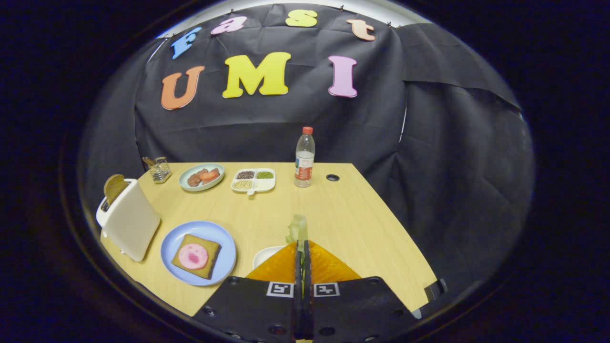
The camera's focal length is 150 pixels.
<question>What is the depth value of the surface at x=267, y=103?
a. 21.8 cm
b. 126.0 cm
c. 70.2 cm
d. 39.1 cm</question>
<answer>c</answer>
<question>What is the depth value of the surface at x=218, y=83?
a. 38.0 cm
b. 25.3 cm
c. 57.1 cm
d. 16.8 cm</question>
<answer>c</answer>
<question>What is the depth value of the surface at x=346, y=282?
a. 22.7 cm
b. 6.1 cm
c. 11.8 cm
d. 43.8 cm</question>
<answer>b</answer>
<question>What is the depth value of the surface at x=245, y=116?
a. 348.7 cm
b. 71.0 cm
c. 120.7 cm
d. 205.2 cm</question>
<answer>b</answer>
